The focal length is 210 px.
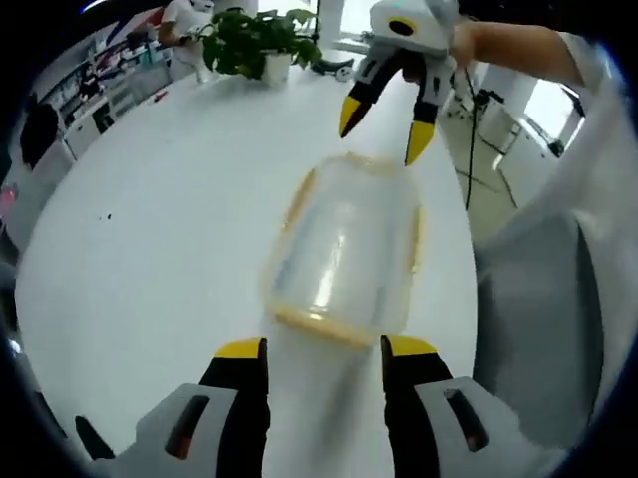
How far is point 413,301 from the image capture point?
22.0cm

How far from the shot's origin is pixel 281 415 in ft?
0.47

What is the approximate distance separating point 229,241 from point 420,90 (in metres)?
0.27

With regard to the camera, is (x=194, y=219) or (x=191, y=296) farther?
(x=194, y=219)

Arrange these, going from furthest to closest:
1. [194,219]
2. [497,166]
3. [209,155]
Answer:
1. [497,166]
2. [209,155]
3. [194,219]

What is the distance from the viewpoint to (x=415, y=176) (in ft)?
1.10

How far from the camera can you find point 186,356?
6.18 inches

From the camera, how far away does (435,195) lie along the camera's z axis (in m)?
0.32

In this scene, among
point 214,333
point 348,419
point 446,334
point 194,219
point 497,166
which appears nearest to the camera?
point 348,419

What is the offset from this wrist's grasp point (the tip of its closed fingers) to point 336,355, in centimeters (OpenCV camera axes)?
(1.4, 6.0, 5.8)

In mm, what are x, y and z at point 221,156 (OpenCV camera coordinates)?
(-175, -142, 311)

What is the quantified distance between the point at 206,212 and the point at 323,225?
0.16 metres

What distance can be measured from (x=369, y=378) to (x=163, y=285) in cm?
24.6

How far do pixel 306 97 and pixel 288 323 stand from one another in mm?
546

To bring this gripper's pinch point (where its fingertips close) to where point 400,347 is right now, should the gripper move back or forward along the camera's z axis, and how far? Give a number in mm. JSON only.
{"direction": "back", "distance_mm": 33}

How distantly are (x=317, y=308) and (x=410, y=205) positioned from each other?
0.20m

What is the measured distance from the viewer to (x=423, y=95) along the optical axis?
0.508ft

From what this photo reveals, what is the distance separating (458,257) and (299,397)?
267 mm

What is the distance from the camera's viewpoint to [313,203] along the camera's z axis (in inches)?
10.82

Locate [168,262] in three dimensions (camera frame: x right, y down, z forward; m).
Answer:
(-0.189, 0.027, 0.206)

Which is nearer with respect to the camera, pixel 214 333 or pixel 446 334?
pixel 214 333

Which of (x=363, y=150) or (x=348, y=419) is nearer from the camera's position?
(x=348, y=419)

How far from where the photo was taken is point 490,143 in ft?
8.03

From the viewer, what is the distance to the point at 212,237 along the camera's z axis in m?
0.23

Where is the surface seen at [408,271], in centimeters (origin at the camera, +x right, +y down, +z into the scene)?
(10.1, 3.8, 23.9)

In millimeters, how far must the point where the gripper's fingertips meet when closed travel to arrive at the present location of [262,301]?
99

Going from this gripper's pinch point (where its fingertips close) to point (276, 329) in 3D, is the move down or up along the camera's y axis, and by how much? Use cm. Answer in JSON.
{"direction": "down", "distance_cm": 3.6}
